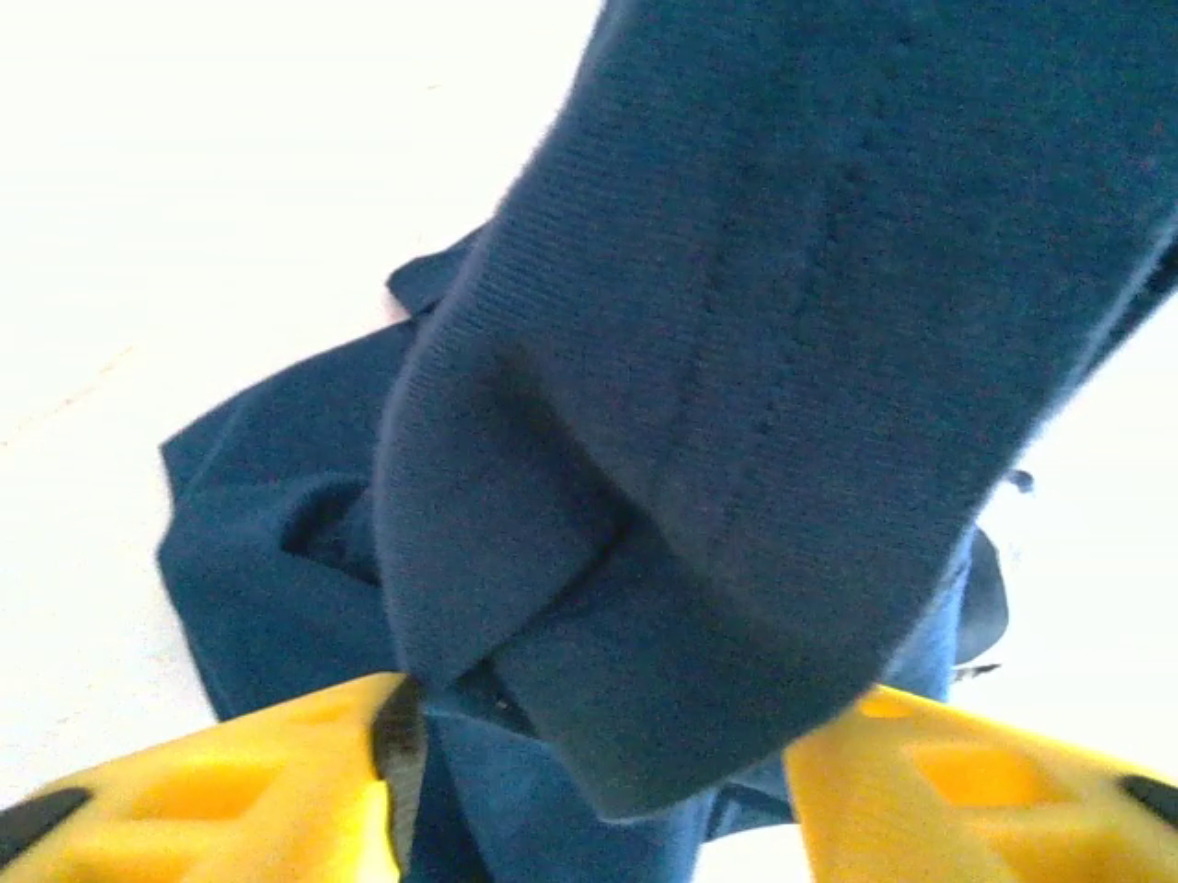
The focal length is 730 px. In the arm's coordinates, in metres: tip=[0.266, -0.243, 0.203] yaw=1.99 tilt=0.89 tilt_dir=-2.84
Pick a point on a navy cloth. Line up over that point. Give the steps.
Navy cloth: at (648, 495)
Where the gripper would land: (602, 709)
Error right in the image ~ 0.000 m
Error up in the image ~ 0.017 m
Image right, in the arm's axes = (cos(yaw), sin(yaw)) = (cos(1.99), sin(1.99)) = (-0.407, 0.913)
Image up, in the arm's axes = (-sin(yaw), cos(yaw)) = (-0.913, -0.407)
Move = error right * image right + error up * image up = 0.000 * (-0.407, 0.913) + 0.017 * (-0.913, -0.407) = (-0.016, -0.007) m
Target = tip + move = (0.266, -0.243) + (-0.016, -0.007) = (0.250, -0.250) m
Distance to move = sqrt((-0.016)**2 + (-0.007)**2) = 0.017 m
Lined up already (within 0.02 m)? 0.017 < 0.02, so yes
